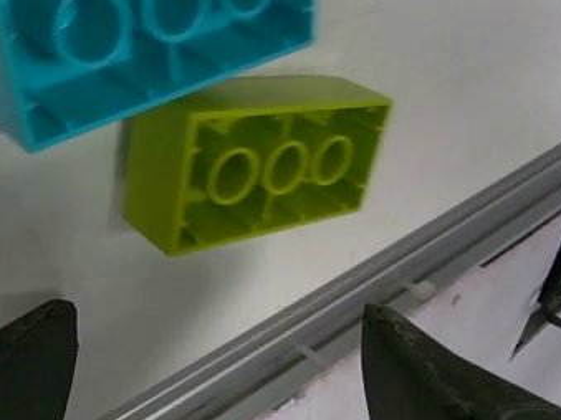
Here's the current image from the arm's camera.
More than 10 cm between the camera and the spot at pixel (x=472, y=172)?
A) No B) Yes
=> B
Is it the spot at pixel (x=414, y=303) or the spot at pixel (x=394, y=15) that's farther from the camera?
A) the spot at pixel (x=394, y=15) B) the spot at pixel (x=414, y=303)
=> B
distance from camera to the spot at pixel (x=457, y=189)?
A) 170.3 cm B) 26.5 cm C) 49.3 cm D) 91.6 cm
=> B
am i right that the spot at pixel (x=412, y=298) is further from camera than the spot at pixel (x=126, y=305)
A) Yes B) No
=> A
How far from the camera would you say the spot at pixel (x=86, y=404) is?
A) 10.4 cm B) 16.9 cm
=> B
